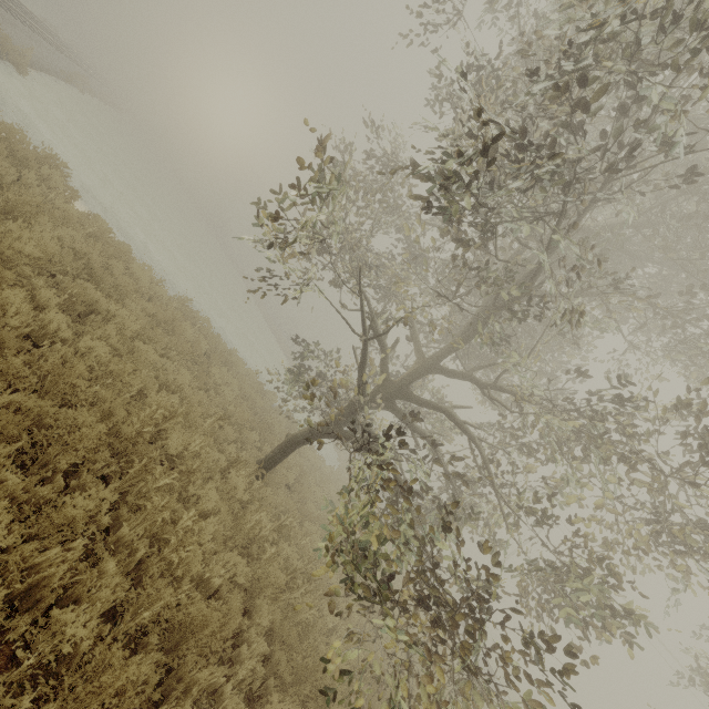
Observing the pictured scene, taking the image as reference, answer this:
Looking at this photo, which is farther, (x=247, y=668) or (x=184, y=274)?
(x=184, y=274)

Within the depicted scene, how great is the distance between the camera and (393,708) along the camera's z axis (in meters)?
3.56

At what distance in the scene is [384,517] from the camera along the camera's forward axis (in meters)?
4.82

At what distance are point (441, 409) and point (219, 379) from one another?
6.40m

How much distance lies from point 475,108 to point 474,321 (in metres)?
5.70

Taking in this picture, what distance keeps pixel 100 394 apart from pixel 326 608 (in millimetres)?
6041

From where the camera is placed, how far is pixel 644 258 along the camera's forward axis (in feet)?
31.5

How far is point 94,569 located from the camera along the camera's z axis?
10.8 feet

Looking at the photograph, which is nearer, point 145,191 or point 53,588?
point 53,588

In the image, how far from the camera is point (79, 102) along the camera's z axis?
1009 inches

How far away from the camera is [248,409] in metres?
11.6

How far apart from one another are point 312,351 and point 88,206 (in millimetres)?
8678

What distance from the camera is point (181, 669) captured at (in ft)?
12.1

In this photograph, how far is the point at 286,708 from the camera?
4.34 metres

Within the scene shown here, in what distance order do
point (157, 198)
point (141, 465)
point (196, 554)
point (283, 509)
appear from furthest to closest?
point (157, 198) → point (283, 509) → point (196, 554) → point (141, 465)

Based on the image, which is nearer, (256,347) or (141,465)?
(141,465)

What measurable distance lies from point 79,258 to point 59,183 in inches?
116

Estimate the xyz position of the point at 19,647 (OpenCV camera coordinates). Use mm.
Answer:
(-2705, 2365, 2861)

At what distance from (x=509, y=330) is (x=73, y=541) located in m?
13.4

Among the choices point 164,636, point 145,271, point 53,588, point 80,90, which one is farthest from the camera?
point 80,90

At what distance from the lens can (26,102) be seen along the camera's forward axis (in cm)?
1353

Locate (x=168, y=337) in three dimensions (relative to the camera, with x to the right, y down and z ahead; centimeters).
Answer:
(-470, -44, 898)
